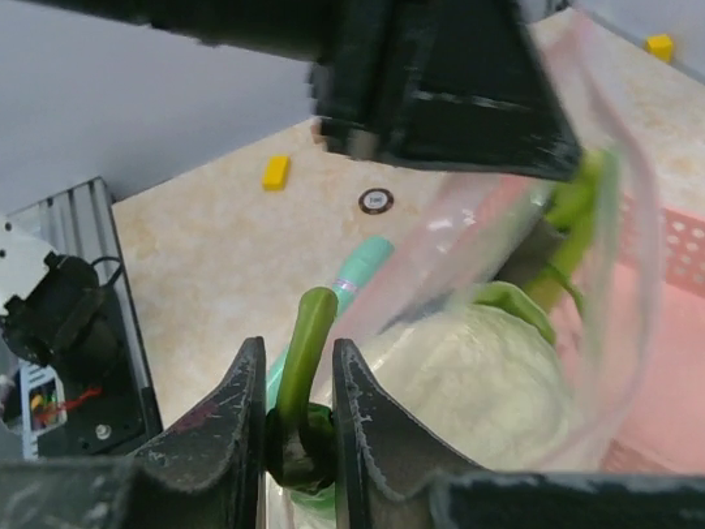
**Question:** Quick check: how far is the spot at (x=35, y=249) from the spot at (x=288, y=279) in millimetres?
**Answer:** 246 mm

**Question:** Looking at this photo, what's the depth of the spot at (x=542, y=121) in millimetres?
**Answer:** 197 mm

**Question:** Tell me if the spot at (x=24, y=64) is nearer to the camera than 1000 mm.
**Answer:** Yes

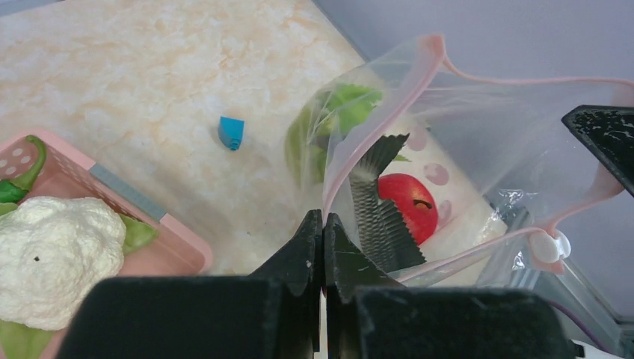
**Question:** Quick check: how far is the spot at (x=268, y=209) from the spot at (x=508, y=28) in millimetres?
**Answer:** 447 mm

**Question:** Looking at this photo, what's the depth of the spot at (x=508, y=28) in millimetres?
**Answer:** 484 mm

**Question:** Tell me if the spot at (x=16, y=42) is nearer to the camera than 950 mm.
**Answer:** Yes

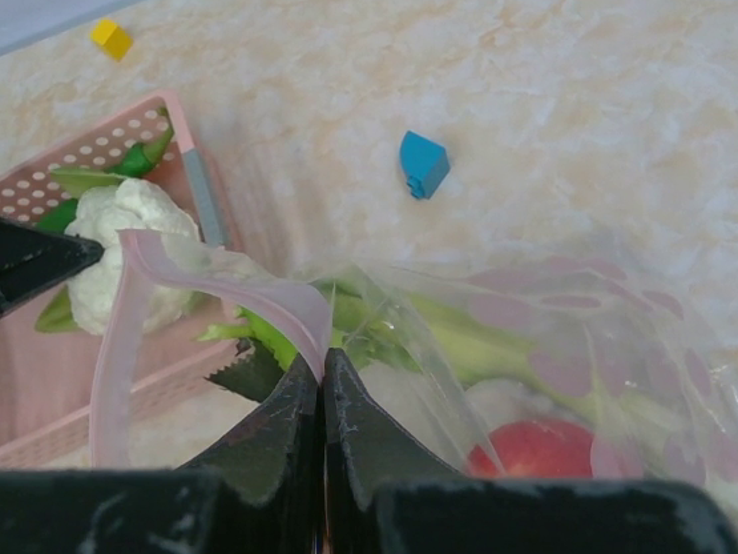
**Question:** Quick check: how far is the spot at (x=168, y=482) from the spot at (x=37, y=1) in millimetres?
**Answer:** 719 mm

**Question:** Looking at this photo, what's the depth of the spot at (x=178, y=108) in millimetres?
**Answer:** 405 mm

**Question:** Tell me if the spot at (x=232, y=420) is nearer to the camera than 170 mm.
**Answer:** No

